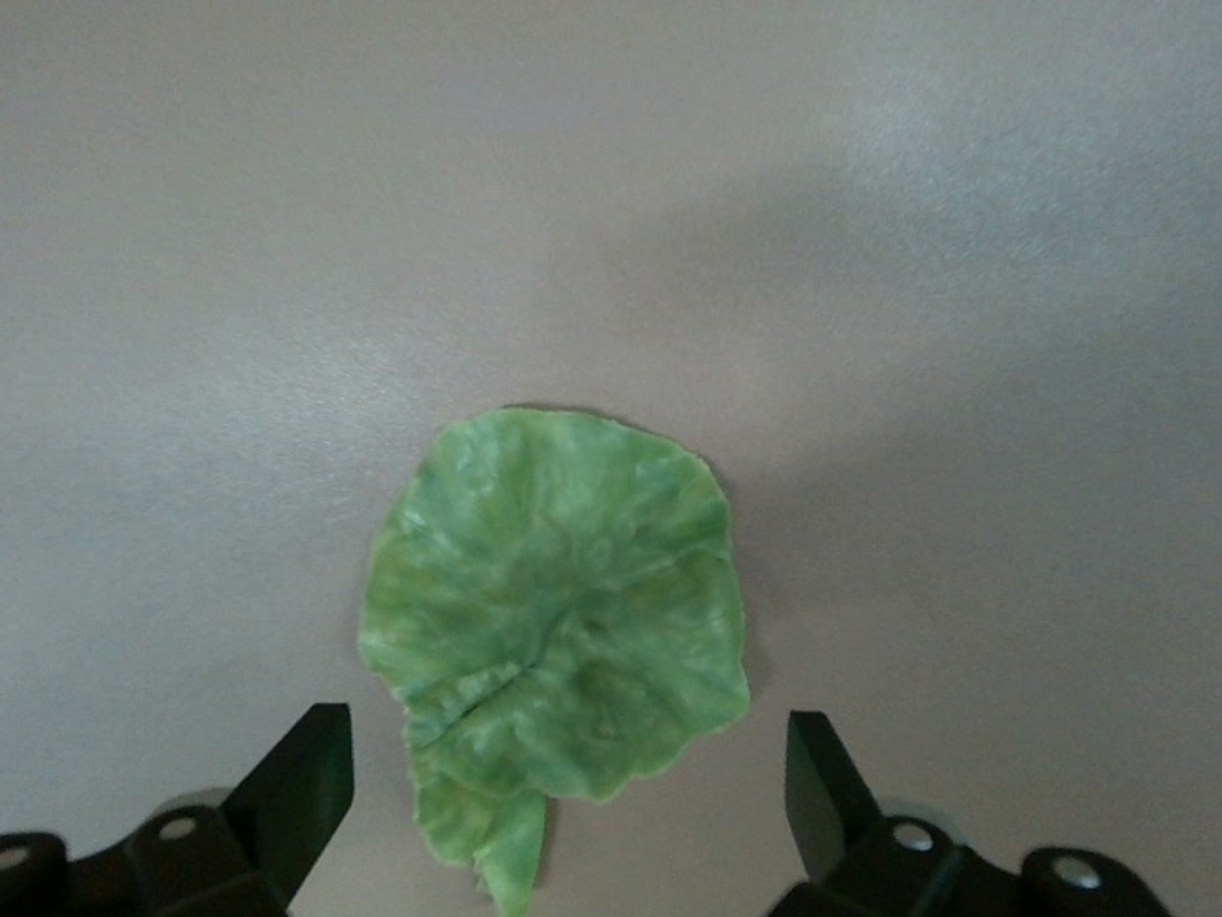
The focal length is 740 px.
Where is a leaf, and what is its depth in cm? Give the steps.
Position in the image: (554, 612)
Endpoints: (407, 741), (708, 469)
Size in pixels = √((708 - 407)² + (741 - 469)²) = 406 px
True size ≈ 11.6 cm
Distance from the camera = focal length · true size / size in pixels = 740 · 11.6 / 406 = 21.1 cm
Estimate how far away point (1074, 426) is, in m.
0.202
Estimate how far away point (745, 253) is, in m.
0.195
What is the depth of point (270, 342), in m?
0.201
